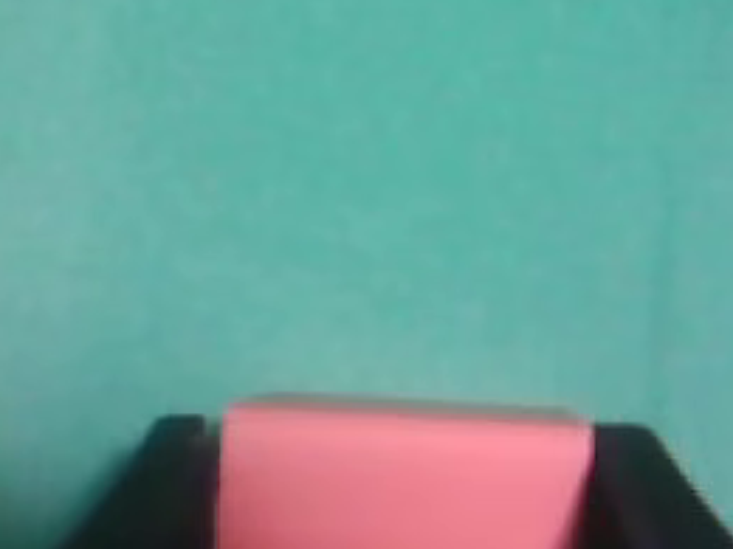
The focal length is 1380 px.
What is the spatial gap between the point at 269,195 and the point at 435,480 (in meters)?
0.046

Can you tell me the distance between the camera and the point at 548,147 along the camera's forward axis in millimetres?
147

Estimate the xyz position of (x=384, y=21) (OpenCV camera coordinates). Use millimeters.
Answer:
(2, -27, 145)

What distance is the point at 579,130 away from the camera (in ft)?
0.481

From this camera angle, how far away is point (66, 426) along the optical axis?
0.150 m

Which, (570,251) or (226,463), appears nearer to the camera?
(226,463)

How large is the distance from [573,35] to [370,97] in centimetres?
2.3

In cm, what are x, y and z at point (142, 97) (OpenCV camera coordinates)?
(-2.4, -1.9, 14.8)

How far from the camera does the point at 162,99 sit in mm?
148

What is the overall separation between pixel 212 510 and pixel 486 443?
22mm

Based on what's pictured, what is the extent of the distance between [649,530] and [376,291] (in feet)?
0.179

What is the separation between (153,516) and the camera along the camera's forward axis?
0.328 feet

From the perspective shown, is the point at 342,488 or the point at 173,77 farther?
the point at 173,77

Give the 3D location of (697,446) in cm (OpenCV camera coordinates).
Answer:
(3.4, 1.7, 14.3)

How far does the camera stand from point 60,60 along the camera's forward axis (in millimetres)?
149

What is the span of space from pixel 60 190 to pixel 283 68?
0.027 metres

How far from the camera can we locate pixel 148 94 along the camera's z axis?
0.487ft

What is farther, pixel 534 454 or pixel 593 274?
pixel 593 274

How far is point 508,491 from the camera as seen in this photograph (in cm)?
11.2

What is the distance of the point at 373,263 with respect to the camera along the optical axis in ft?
0.483

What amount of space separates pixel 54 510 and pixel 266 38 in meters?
0.054
